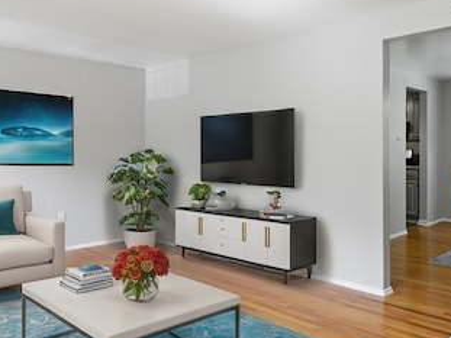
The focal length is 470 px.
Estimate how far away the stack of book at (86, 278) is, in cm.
274.6
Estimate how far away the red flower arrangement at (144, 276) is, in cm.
245.9
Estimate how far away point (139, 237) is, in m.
5.621
